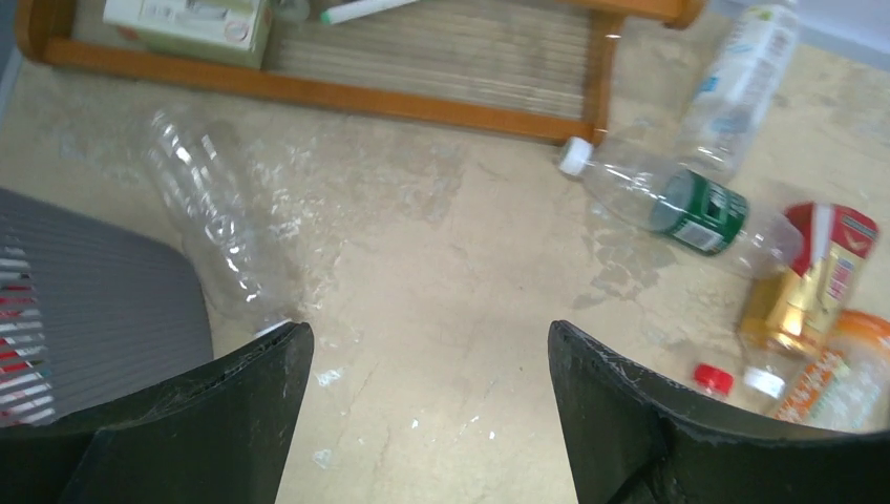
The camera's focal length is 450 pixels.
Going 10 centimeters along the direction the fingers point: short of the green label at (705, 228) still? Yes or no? Yes
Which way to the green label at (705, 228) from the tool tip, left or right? Right
